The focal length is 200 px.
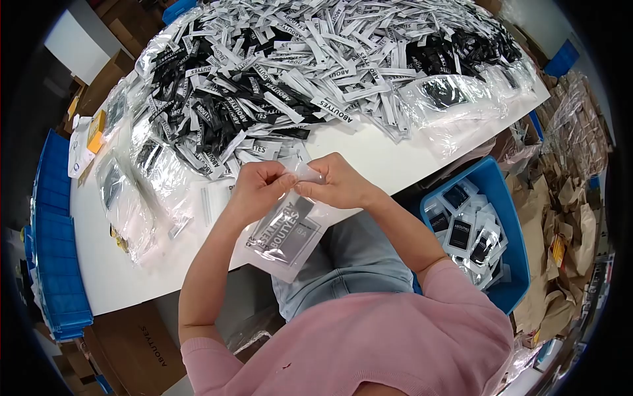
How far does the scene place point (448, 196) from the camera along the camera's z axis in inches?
25.08

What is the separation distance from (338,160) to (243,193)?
132 millimetres

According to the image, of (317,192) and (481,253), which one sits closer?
(317,192)

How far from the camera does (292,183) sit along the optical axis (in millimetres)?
277

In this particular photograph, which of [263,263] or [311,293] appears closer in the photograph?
[263,263]

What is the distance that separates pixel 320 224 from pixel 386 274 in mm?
272

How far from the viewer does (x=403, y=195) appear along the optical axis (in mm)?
1153

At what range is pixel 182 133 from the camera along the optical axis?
1.405 ft

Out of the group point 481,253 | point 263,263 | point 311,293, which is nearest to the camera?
point 263,263

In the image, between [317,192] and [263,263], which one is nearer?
[317,192]

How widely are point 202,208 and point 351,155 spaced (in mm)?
351

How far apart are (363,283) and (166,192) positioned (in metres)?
0.500

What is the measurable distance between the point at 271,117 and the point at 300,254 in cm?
28.7

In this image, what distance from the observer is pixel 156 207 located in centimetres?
37.9

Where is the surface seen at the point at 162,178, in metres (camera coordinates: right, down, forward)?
(-0.361, -0.044, 0.385)

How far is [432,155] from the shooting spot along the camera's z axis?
405 mm

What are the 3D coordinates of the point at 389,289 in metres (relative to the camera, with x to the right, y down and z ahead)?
(0.175, 0.212, 0.407)

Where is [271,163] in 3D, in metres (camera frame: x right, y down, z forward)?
(-0.056, -0.045, 0.265)

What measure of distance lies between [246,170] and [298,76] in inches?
12.82

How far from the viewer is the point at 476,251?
0.537 m

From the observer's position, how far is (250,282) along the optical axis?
102.4cm

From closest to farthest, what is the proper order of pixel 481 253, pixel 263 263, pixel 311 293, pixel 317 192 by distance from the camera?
pixel 317 192 → pixel 263 263 → pixel 311 293 → pixel 481 253

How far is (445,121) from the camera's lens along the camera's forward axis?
0.369 m
